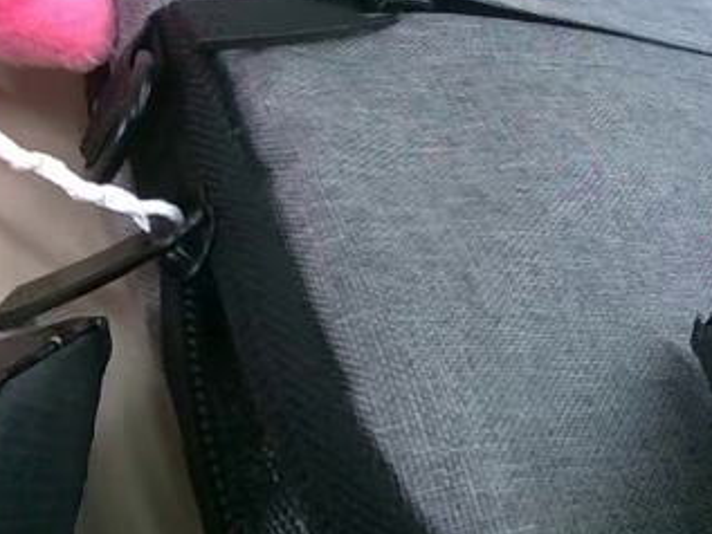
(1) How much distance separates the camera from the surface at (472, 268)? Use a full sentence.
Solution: In this image, the depth of the surface at (472, 268) is roughly 10.3 centimeters.
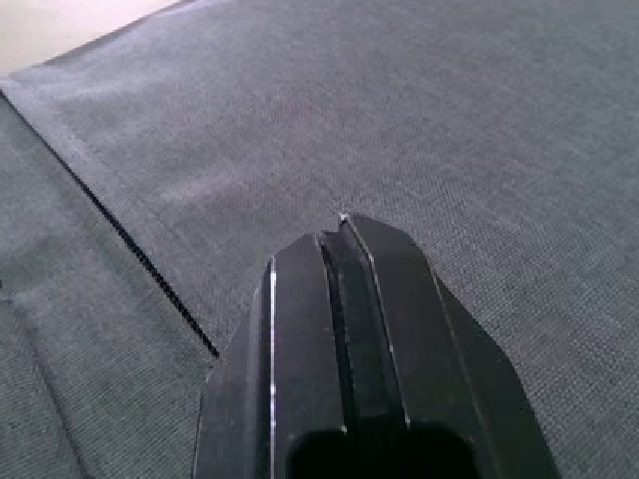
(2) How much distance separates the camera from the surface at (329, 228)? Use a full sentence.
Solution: In this image, the depth of the surface at (329, 228) is roughly 12.5 centimeters.
